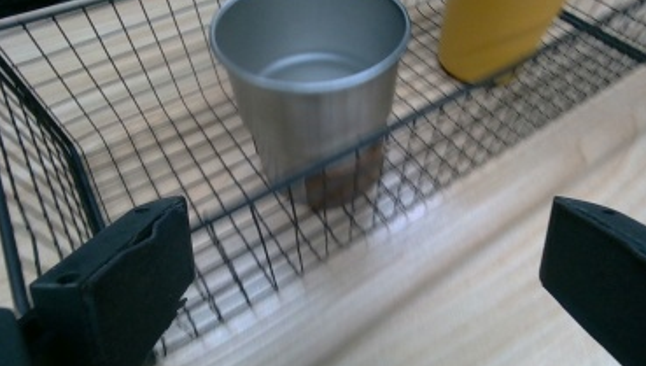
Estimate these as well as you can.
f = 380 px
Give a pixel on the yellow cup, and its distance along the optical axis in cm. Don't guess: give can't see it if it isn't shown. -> (494, 21), 21 cm
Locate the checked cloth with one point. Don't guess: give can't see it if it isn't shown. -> can't see it
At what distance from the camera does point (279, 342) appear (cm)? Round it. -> 16
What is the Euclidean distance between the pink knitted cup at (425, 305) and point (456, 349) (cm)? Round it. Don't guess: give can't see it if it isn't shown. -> can't see it
